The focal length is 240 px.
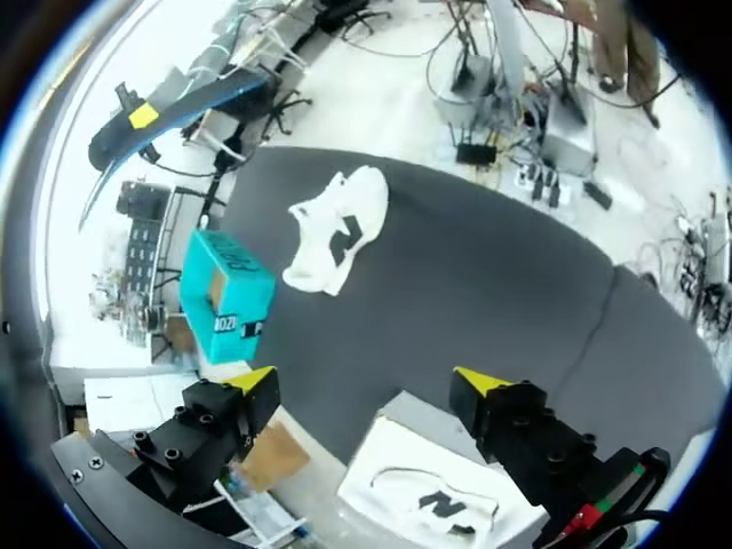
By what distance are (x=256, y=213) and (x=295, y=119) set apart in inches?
71.02

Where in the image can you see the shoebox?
(439, 503)

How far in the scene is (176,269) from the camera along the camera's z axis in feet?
8.544

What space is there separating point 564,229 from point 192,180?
3.371m

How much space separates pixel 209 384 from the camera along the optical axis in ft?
0.246

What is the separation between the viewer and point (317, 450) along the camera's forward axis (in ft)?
4.928

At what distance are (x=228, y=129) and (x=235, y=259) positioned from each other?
2.931 meters

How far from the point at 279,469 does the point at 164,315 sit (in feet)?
7.364

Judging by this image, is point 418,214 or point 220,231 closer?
point 418,214

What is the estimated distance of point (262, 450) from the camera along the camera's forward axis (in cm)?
136.5

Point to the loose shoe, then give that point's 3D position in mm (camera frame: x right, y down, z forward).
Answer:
(337, 229), at (-53, -95, 439)

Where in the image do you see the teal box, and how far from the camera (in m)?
[229,296], 0.518 m

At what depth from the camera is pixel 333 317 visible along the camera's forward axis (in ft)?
1.735

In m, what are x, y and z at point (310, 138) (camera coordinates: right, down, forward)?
(-0.467, -1.183, 1.730)

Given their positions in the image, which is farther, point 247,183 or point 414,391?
point 247,183

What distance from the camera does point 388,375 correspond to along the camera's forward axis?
45.2cm

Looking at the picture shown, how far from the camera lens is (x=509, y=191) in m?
0.892

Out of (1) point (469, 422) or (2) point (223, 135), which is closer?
(1) point (469, 422)

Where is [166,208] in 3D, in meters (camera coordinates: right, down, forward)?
(-2.140, -0.771, 1.837)

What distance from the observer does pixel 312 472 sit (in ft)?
4.941
